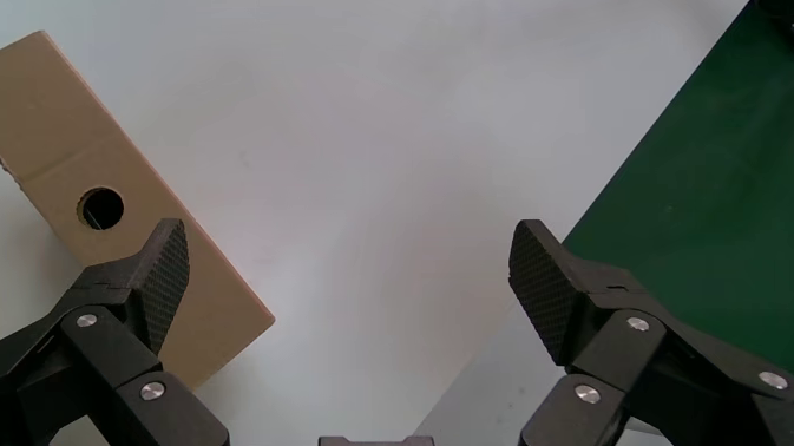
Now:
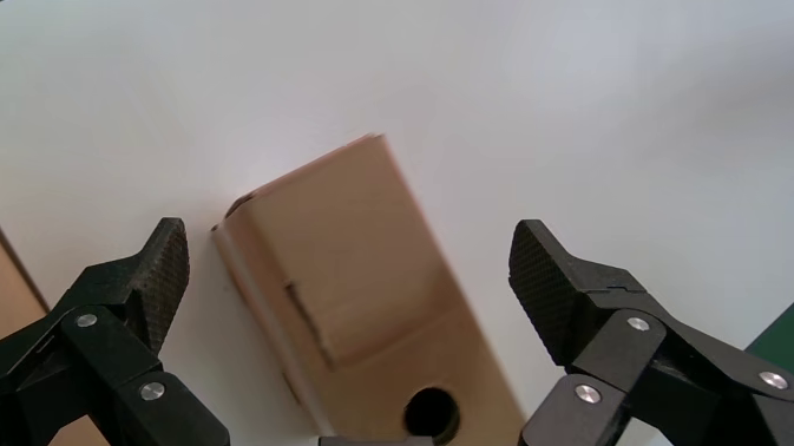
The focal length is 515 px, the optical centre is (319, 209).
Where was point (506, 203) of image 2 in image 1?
[322, 148]
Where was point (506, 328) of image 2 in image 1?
[346, 254]
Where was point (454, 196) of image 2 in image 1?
[273, 149]
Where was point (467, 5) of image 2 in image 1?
out of view
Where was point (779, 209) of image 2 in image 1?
[572, 117]
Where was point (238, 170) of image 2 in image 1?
hidden
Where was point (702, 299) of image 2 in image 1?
[522, 202]
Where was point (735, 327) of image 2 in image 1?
[558, 221]
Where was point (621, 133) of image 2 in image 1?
[414, 77]
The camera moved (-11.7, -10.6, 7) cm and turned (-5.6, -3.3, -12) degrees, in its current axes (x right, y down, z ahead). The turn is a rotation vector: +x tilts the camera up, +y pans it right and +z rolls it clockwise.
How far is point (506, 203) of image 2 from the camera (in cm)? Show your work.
Same point in image 1: (322, 148)
Lens distortion: small
Without the rotation = (322, 148) rotated by (5.6, 3.3, 12) degrees = (370, 101)
Shift in x = 370 − 506 = -136 px
Pixels from centre = 370 − 319 = 51 px
Depth = (focal length × move right − pixels from centre × move ahead) ÷ shift = (515 × (-11.7) − 51 × 7) ÷ (-136) = (-6025.5 − 357) ÷ (-136) = -6382.5 ÷ (-136) = 46.9 cm
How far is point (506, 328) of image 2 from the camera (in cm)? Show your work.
Same point in image 1: (346, 254)
Lens distortion: small
Without the rotation = (346, 254) rotated by (5.6, 3.3, 12) degrees = (371, 212)
Shift in x = 371 − 506 = -135 px
Pixels from centre = 371 − 319 = 52 px
Depth = (focal length × move right − pixels from centre × move ahead) ÷ shift = (515 × (-11.7) − 52 × 7) ÷ (-135) = (-6025.5 − 364) ÷ (-135) = -6389.5 ÷ (-135) = 47.3 cm
